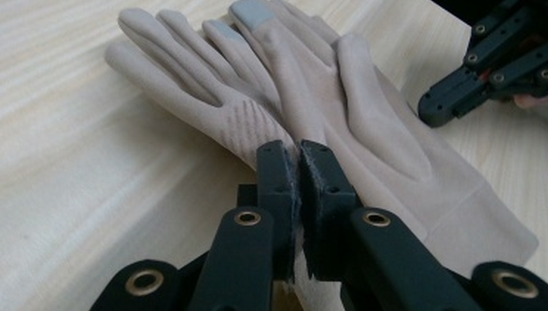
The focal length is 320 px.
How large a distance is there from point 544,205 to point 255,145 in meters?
0.233

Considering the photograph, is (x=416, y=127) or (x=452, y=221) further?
(x=416, y=127)

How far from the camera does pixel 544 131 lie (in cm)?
28.6

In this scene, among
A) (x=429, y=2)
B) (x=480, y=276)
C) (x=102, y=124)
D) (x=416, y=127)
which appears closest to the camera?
(x=480, y=276)

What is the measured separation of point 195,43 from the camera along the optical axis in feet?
0.571

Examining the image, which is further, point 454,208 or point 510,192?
point 510,192

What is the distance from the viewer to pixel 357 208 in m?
0.077

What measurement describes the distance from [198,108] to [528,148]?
0.275 m

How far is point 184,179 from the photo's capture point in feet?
0.494

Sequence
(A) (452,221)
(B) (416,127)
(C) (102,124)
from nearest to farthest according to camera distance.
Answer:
(C) (102,124), (A) (452,221), (B) (416,127)

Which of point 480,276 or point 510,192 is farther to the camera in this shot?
point 510,192

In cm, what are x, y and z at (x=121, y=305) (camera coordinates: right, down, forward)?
(-2.5, 2.4, 5.1)

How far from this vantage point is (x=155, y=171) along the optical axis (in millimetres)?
147

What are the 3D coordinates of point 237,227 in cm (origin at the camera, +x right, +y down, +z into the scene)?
(-0.8, 1.5, 6.8)

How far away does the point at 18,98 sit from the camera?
0.463ft

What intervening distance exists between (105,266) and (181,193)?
4.2 centimetres

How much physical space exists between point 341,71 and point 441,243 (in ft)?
0.389

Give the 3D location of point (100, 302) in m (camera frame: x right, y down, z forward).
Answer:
(-0.028, 0.024, 0.051)

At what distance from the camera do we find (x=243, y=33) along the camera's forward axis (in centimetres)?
19.6

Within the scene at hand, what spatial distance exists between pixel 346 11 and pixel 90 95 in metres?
0.227

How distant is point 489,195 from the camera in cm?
20.6

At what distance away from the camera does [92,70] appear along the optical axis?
0.531ft

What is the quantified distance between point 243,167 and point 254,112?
4.8 cm
